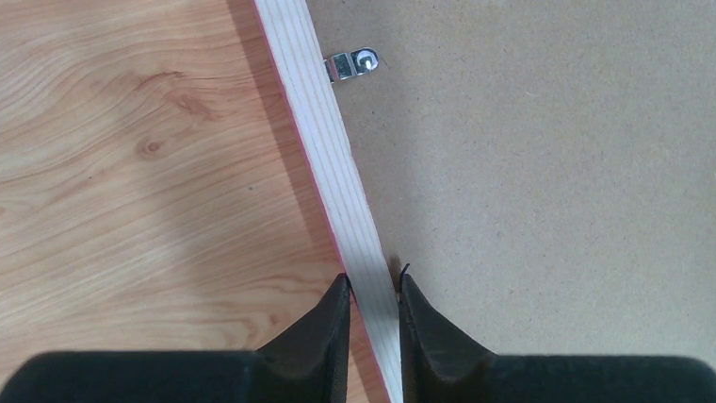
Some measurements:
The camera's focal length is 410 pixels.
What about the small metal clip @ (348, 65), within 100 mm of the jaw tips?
yes
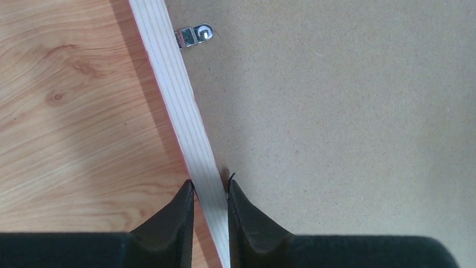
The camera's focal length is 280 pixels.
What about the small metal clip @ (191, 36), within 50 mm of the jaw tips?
no
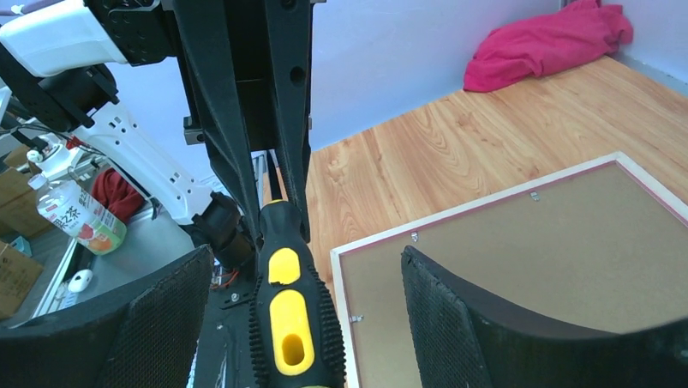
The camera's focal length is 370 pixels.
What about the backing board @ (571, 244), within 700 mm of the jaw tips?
yes
